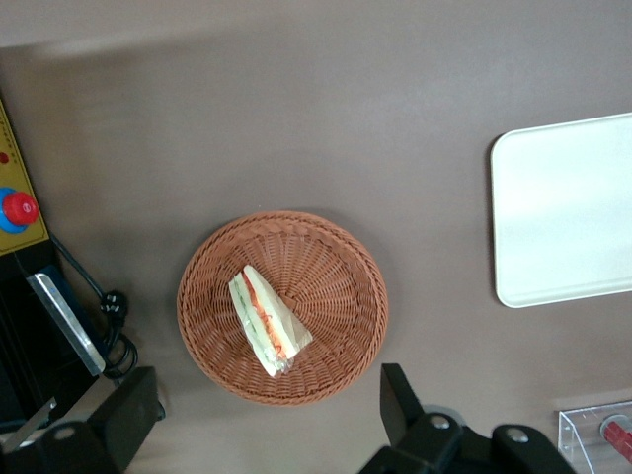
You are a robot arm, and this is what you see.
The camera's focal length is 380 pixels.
> To bring the cream tray at (563,207) to the red button, is the motion to the right or to the left in the image?
left
> Compared with the cream tray at (563,207), is the round reddish-brown wicker basket at (336,286) on the right or the left in the picture?
left
> Look at the red button: is the sandwich to its left or its right in the photo?
right
> Tell me whether the round reddish-brown wicker basket at (336,286) needs to go down or up in the image to reach the red button.
up
> The cream tray at (563,207) is the goal: which vertical direction on screen gets the round reddish-brown wicker basket at (336,286) there?
up
> Is the width of the round reddish-brown wicker basket at (336,286) smaller than 380mm? (Y/N)
Y
> Does the cream tray at (563,207) need to move down or up in the image so that it reaches the sandwich?
down
